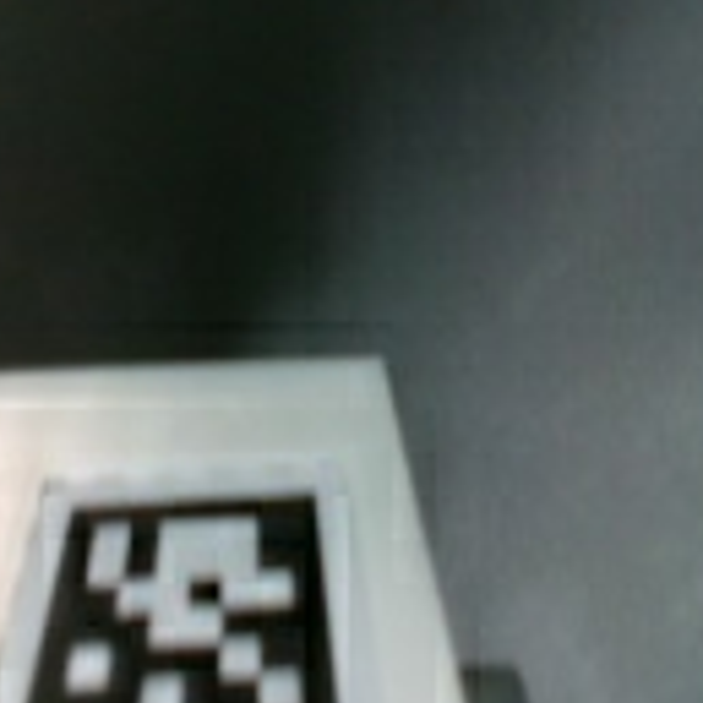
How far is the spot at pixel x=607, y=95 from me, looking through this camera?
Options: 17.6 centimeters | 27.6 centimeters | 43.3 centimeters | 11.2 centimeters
11.2 centimeters
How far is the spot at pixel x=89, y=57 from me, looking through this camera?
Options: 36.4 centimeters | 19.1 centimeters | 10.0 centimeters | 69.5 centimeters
10.0 centimeters
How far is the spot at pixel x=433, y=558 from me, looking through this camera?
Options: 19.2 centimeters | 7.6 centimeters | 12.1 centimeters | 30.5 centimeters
12.1 centimeters
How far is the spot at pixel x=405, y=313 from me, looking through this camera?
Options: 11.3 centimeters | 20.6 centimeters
11.3 centimeters
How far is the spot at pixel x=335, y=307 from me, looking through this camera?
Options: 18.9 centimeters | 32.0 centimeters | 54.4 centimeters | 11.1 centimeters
11.1 centimeters
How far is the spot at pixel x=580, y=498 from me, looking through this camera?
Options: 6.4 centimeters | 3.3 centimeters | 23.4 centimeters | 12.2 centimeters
12.2 centimeters
